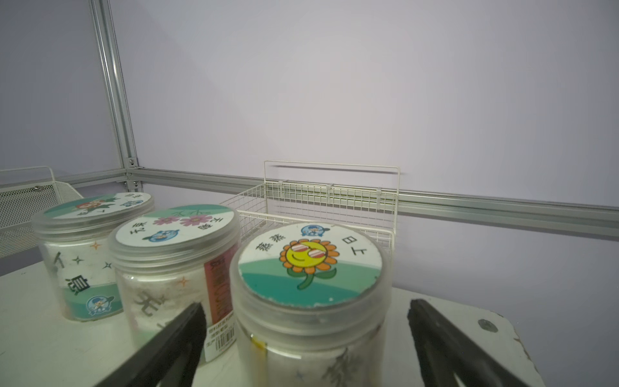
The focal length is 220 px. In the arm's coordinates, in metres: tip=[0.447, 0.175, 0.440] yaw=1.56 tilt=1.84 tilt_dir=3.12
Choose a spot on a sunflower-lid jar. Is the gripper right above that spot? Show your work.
Sunflower-lid jar: pixel (309, 268)
Where the gripper would land: (307, 312)
Error right in the image ≈ 0.001 m
Error up in the image ≈ 0.010 m
Image right, in the arm's axes = (cos(yaw), sin(yaw)) = (cos(1.56), sin(1.56)) = (0.011, 1.000)
Image up, in the arm's axes = (-sin(yaw), cos(yaw)) = (-1.000, 0.011)
Move = error right × image right + error up × image up = 0.001 × (0.011, 1.000) + 0.010 × (-1.000, 0.011) = (-0.010, 0.001) m
Goal = tip + move = (0.447, 0.175) + (-0.010, 0.001) = (0.437, 0.176) m
Length of the move = √((-0.010)² + 0.001²) = 0.010 m
Lined up (within 0.02 m)? 0.010 < 0.02, so yes
